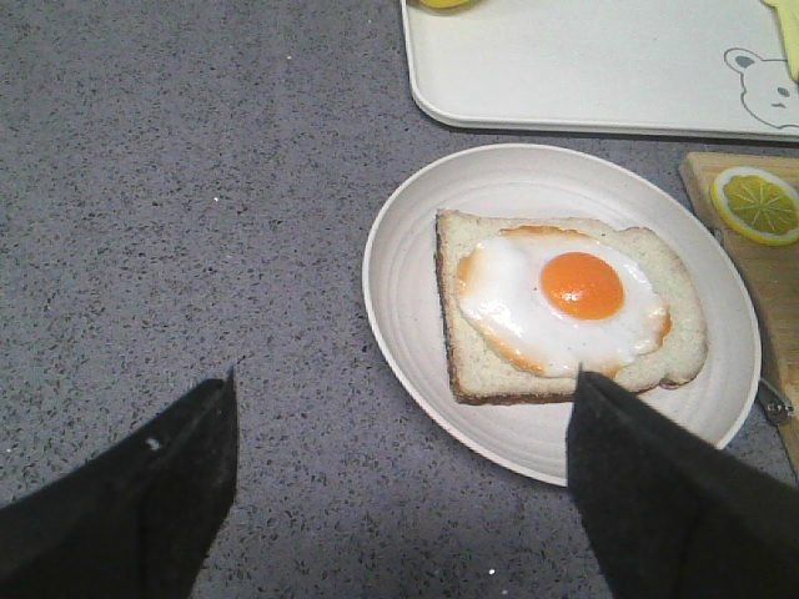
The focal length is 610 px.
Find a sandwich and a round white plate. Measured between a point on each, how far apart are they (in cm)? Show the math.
Sandwich: pixel (561, 300), depth: about 29.9 cm
Round white plate: pixel (413, 325), depth: about 30.7 cm
Difference in the image plane: about 7.3 cm
Depth difference = 30.7 - 29.9 = 0.8 cm
Distance = sqrt(difference in the image plane^2 + depth difference^2) = sqrt(7.3^2 + 0.8^2) = 7.3 cm
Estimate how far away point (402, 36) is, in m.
0.449
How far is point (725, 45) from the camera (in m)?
0.490
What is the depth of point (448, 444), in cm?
27.8
